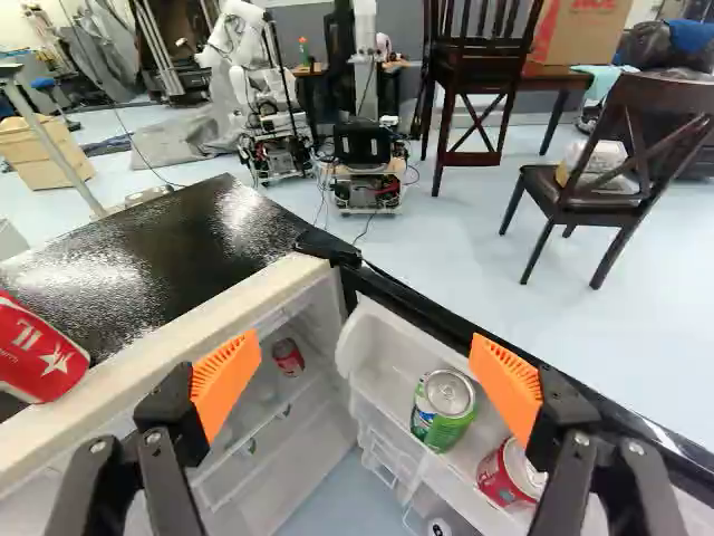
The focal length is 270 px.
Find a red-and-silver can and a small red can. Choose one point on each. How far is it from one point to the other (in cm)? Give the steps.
Red-and-silver can: at (512, 474), depth ≈ 24.4 cm
Small red can: at (287, 357), depth ≈ 60.8 cm
Offset across the image ≈ 31.7 cm
Depth offset = 60.8 - 24.4 = 36.4 cm
Distance = √(offset across the image² + depth offset²) = √(31.7² + 36.4²) = 48.3 cm
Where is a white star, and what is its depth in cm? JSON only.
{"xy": [61, 361], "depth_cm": 24.4}
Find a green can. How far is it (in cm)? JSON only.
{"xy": [443, 411], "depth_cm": 26.6}
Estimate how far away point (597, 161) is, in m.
0.995
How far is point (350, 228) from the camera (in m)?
1.787
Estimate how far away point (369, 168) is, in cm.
150.5
